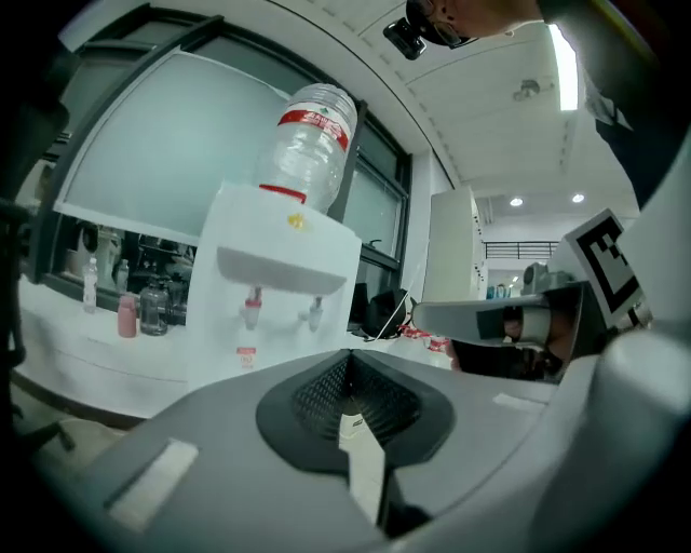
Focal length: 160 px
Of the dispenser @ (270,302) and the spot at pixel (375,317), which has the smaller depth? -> dispenser @ (270,302)
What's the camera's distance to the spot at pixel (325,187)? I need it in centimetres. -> 37
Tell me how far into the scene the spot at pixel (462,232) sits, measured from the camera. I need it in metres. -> 1.22
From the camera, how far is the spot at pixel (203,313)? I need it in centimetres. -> 19
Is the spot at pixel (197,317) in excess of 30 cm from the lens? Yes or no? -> no
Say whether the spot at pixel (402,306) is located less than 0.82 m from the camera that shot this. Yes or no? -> no
